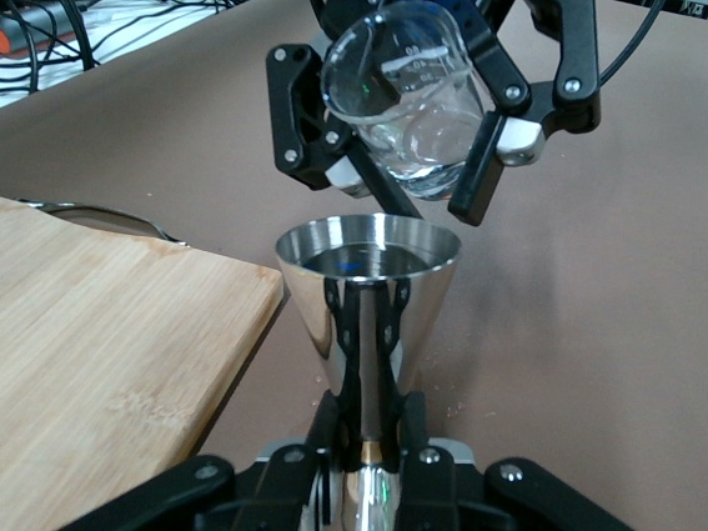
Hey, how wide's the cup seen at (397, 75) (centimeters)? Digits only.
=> 6.3
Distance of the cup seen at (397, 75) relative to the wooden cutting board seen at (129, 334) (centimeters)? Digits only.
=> 16.8
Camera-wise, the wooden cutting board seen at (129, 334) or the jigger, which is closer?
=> jigger
